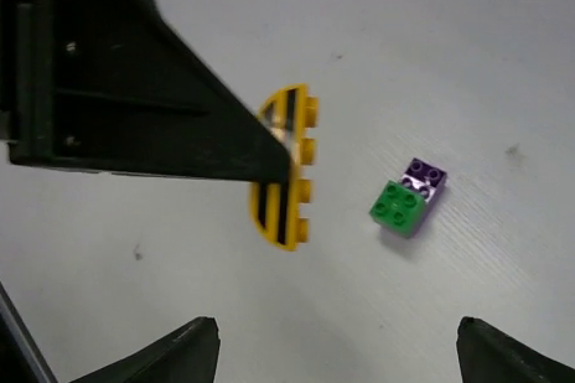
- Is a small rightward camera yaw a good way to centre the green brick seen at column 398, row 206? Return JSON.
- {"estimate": "yes"}
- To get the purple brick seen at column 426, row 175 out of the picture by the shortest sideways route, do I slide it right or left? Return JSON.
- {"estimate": "right"}
